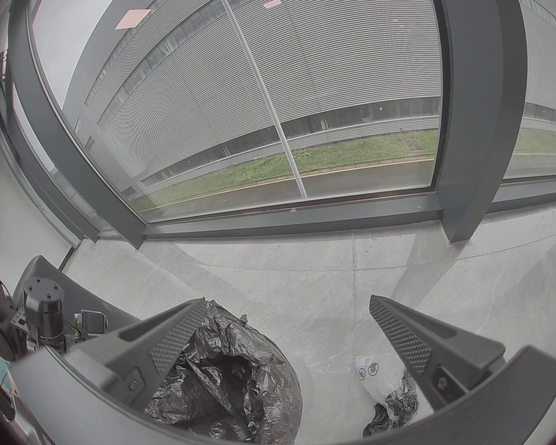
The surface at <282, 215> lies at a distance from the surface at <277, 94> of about 35.1 cm.
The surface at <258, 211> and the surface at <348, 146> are 36.4 cm apart.
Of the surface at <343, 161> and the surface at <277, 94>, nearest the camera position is the surface at <277, 94>.
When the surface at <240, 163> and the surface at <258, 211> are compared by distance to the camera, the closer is the surface at <240, 163>.
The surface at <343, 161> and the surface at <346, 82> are 19.6 cm apart.
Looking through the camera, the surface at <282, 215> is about 56.5 cm away.
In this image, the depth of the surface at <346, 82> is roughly 28.6 cm.
